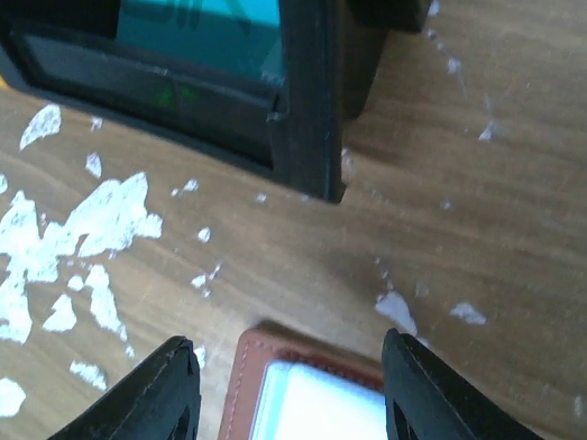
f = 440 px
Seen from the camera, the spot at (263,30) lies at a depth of 131 mm.
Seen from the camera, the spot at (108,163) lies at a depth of 169 mm.
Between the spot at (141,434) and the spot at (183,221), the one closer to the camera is the spot at (141,434).
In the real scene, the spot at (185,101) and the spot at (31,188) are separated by 117 mm, point to point.
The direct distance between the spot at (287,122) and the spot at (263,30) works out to 57 mm.
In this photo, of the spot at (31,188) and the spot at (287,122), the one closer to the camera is the spot at (287,122).
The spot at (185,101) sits 106 mm from the camera.
